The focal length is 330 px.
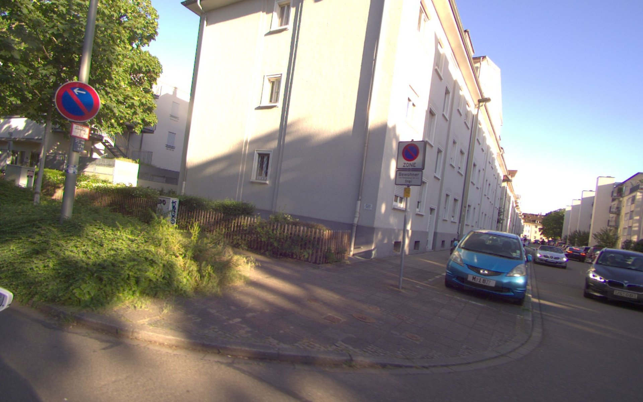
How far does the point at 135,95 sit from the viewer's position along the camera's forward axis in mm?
9002

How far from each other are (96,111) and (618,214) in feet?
302

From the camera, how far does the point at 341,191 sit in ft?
37.6

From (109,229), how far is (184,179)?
11.5 meters

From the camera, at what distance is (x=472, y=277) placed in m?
7.26

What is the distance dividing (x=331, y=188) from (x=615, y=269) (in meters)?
8.95

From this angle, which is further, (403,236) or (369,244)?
(403,236)

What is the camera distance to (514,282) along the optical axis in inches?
275

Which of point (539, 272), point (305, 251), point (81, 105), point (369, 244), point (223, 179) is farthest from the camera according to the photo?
point (539, 272)

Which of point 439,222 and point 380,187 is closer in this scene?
point 380,187

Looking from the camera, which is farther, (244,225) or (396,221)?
(396,221)

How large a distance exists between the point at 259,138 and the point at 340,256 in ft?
23.3

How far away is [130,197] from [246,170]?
4.46 metres

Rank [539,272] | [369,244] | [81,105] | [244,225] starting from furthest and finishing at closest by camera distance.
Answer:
[539,272]
[369,244]
[244,225]
[81,105]

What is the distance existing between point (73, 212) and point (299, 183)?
7.62 meters

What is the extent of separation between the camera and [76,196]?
21.6 feet

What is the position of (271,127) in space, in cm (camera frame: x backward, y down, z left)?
(-1354, -327, 212)

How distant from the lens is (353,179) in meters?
11.3

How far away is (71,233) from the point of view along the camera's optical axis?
4755mm

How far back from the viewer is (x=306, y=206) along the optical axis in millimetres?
12223

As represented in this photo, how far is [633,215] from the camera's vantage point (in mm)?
60962

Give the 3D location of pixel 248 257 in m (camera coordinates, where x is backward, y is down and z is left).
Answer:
(-8.12, 1.13, 1.82)

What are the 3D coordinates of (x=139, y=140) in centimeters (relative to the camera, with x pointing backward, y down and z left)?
(-3029, -613, 1680)
